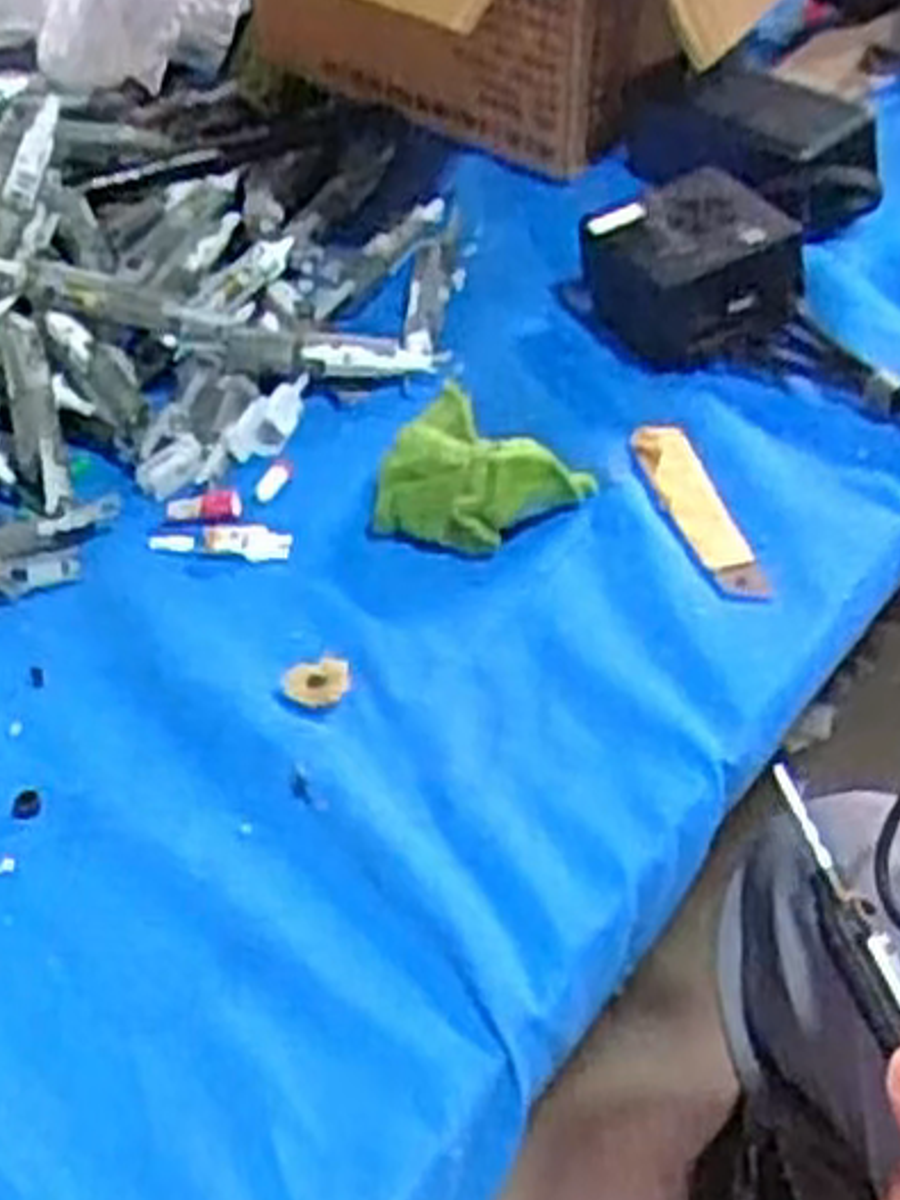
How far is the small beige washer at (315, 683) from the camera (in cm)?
63.0
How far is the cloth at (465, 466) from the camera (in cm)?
68.8
